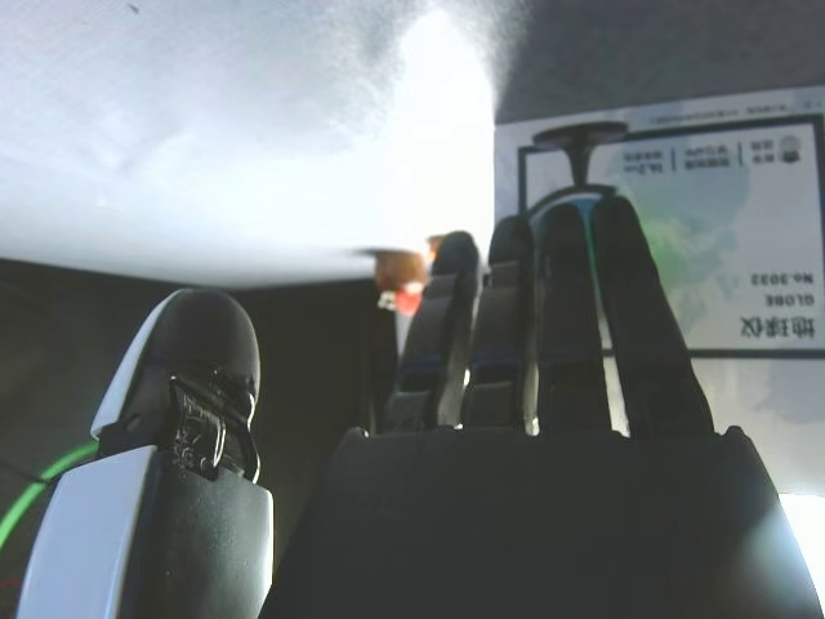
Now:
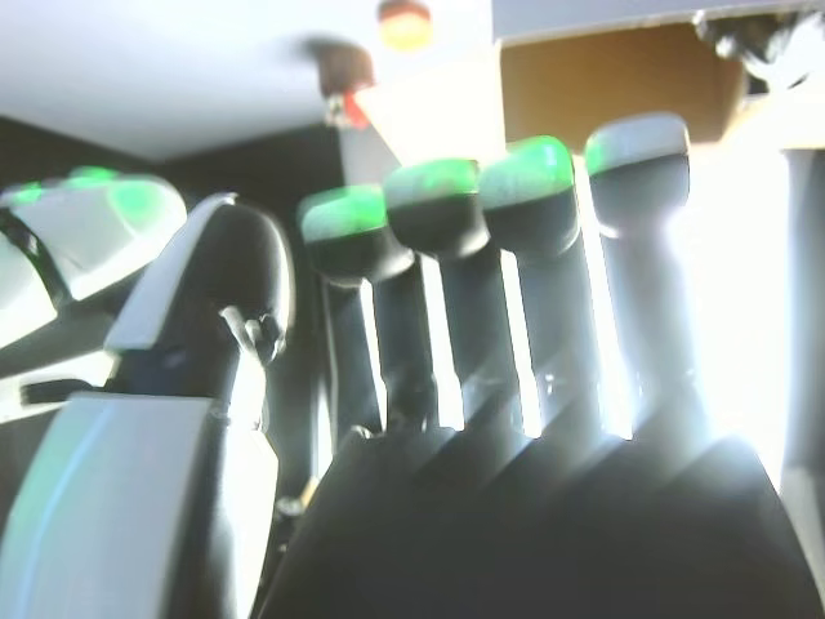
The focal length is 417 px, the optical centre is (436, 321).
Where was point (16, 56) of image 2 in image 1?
[169, 226]
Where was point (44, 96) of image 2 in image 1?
[187, 243]
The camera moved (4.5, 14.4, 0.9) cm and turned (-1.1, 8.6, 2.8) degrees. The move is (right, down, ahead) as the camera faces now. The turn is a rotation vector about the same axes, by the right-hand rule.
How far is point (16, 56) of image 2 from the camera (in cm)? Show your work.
Match in image 1: (169, 226)
Lens distortion: too large to triangulate
Depth ≈ 34.3 cm
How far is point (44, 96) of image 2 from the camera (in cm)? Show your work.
Match in image 1: (187, 243)
Lens distortion: too large to triangulate
Depth ≈ 40.1 cm
